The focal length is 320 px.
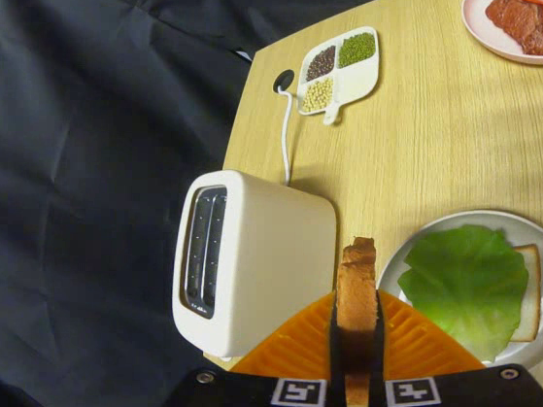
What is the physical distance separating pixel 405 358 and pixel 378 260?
27.2 cm

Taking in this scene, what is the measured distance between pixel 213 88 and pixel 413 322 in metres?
1.012

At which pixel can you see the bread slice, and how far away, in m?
(357, 281), 0.121 m

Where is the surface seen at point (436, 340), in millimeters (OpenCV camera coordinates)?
(54, 59, 94)

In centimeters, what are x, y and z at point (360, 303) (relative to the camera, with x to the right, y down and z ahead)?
(3.2, 4.6, 11.6)

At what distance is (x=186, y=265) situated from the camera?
0.351 m

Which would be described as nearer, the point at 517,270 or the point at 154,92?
the point at 517,270

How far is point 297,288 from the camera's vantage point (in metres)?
0.330

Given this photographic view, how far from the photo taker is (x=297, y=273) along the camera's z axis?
333 millimetres

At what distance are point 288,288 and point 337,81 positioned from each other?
0.342 m

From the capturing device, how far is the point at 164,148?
0.971 m

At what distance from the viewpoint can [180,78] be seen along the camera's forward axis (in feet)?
2.978

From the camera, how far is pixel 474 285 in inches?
9.12

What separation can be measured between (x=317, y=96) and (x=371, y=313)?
43.5cm

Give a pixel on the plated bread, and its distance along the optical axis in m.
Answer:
(531, 293), 0.200 m

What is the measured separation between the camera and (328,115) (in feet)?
1.410

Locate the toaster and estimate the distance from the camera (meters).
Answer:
(257, 261), 0.296 meters

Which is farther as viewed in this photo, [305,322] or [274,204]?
[274,204]

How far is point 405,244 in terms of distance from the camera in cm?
29.6

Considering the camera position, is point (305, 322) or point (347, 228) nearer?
point (305, 322)
